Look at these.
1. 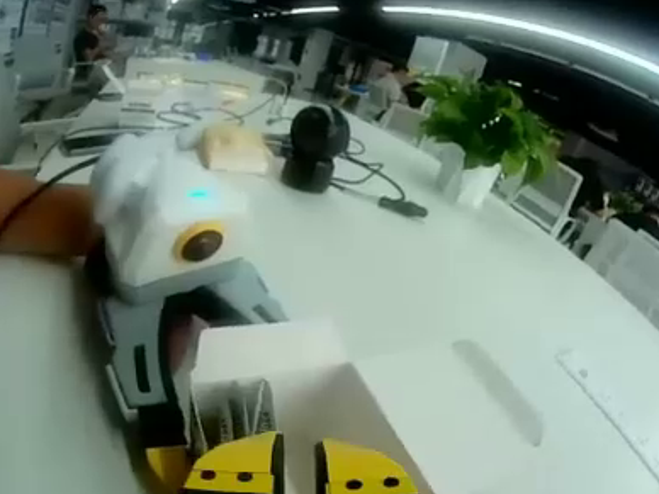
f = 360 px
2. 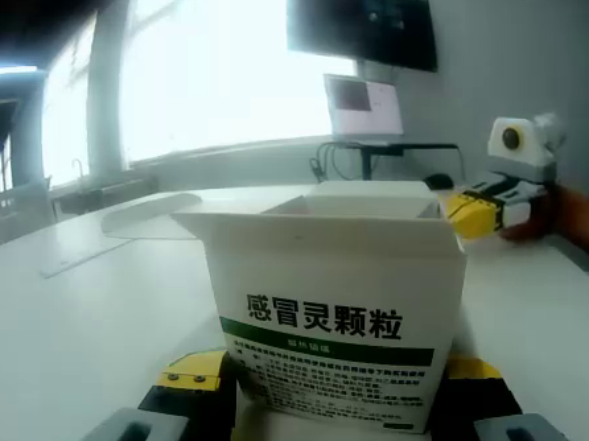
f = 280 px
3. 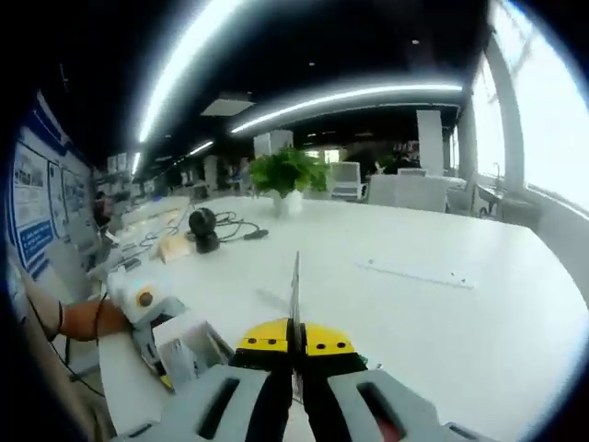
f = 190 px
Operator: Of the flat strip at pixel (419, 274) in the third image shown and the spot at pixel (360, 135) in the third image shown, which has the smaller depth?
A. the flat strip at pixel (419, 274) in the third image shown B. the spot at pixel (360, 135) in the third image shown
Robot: A
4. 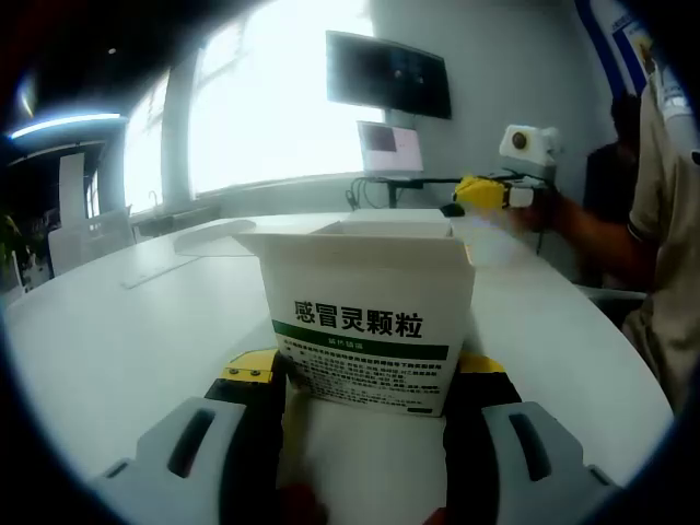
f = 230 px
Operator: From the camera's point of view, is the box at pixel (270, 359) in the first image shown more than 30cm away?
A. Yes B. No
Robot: B
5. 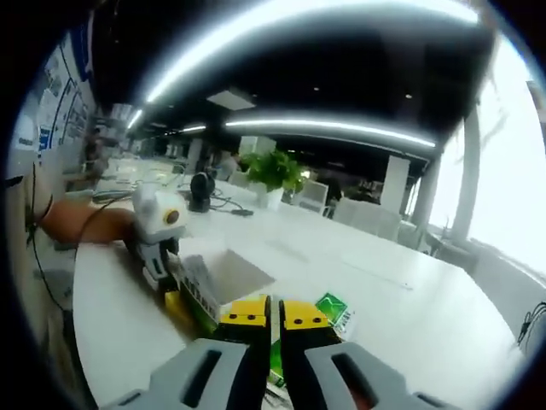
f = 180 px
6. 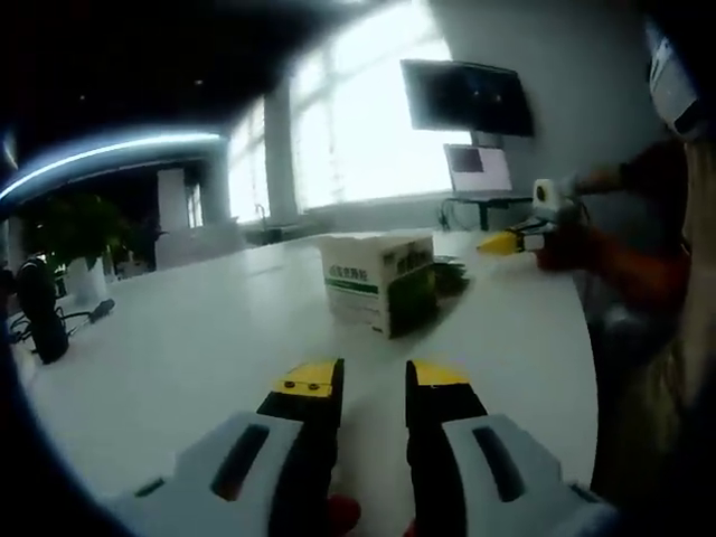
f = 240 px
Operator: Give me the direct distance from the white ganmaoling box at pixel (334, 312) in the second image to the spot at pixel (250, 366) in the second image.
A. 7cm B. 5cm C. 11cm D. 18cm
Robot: B
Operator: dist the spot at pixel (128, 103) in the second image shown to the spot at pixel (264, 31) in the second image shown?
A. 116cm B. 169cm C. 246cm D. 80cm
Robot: A
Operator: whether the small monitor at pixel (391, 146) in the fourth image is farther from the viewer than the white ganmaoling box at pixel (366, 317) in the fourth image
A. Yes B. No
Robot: A
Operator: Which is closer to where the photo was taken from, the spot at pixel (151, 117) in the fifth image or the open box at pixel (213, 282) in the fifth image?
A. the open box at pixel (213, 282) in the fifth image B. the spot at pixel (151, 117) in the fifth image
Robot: A
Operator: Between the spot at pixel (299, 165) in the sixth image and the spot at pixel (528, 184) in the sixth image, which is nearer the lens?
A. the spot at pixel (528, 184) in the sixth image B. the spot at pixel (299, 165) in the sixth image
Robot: A
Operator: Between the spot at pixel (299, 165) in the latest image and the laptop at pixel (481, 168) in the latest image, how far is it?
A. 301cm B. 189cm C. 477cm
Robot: B
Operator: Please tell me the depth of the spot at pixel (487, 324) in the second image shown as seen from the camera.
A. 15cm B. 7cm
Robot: A
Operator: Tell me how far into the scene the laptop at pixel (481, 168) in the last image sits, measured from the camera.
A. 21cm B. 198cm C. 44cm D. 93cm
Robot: D
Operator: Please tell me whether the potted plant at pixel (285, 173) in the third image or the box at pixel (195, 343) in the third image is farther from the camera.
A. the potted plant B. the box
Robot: A
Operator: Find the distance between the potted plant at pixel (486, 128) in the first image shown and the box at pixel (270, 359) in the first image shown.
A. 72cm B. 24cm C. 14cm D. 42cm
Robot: A
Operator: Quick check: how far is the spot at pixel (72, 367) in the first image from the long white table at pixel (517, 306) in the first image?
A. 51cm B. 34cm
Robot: A
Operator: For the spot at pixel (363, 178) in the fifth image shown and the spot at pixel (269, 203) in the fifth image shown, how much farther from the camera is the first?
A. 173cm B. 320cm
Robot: B
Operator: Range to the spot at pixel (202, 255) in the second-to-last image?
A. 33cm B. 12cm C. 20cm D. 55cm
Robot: C
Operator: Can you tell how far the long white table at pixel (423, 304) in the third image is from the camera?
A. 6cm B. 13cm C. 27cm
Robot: C
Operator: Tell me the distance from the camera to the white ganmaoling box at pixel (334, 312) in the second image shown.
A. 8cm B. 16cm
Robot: A
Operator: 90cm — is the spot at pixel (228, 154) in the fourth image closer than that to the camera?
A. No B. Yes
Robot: A
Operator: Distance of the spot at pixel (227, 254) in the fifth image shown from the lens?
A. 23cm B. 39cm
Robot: A
